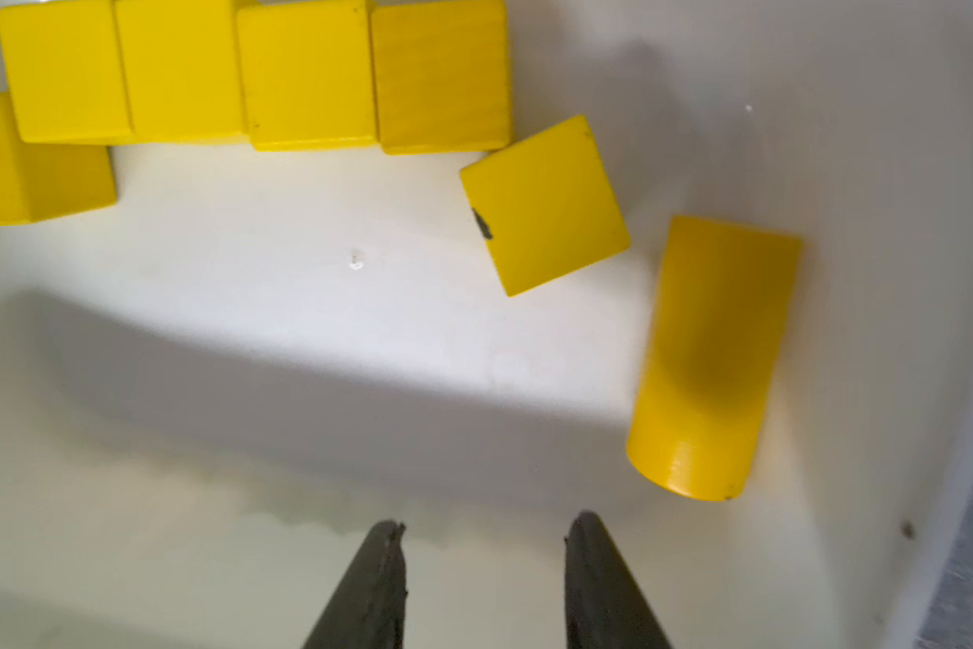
Q1. Nudge the small yellow cube at (x=540, y=193) a little rightward in the picture: are the yellow cylinder at (x=729, y=266) and the small yellow cube at (x=540, y=193) then further apart or closer together?
A1. closer together

Q2. Suppose the small yellow cube at (x=540, y=193) leans over sideways onto the yellow cylinder at (x=729, y=266). Which side of the small yellow cube at (x=540, y=193) should be propped, right or left, camera's view?
A2. right

